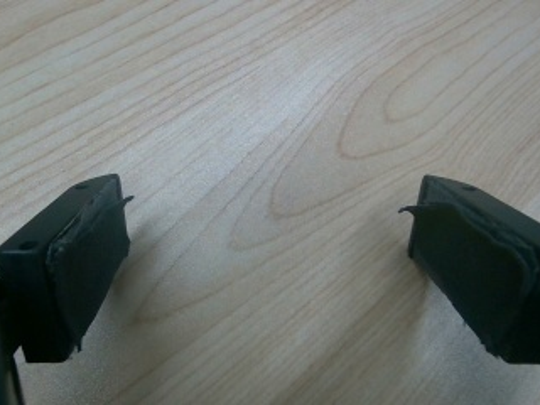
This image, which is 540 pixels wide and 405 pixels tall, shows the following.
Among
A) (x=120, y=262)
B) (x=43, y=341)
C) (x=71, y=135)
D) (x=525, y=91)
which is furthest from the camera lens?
(x=525, y=91)

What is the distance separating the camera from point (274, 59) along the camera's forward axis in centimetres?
13.4

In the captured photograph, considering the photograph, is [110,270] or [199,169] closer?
[110,270]

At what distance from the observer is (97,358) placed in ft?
0.298

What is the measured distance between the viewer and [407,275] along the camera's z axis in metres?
0.106

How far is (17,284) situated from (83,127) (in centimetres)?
7.3

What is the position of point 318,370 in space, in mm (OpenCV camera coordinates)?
(12, 43, 95)

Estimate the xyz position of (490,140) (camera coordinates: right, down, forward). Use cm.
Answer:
(7.2, -2.0, 12.7)

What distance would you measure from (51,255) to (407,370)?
8.8cm

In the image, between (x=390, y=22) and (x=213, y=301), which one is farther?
(x=390, y=22)

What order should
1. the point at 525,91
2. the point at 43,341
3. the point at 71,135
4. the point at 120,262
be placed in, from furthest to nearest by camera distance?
the point at 525,91, the point at 71,135, the point at 120,262, the point at 43,341

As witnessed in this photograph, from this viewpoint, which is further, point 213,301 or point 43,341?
point 213,301

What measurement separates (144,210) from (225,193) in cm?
2.5

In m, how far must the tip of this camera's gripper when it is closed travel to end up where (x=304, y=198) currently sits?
0.010

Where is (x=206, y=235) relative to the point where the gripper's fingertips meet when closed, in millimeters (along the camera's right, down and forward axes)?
(-20, 8, -6)

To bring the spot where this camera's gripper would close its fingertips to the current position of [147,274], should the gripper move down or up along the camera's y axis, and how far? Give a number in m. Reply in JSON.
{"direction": "down", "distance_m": 0.018}

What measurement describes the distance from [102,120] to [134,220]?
0.128 ft

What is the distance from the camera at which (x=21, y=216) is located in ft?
0.343

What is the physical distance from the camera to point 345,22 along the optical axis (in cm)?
14.4

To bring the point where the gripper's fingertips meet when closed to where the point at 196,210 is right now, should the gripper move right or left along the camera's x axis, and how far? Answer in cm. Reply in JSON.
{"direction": "left", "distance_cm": 2.3}

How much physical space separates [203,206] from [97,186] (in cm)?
3.4

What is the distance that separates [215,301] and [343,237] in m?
0.041

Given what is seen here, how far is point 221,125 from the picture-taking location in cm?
12.1

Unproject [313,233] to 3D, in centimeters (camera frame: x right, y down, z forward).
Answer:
(1.2, 0.9, 10.8)

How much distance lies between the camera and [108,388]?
89mm

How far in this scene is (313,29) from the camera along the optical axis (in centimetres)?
14.2

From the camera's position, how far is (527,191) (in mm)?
120
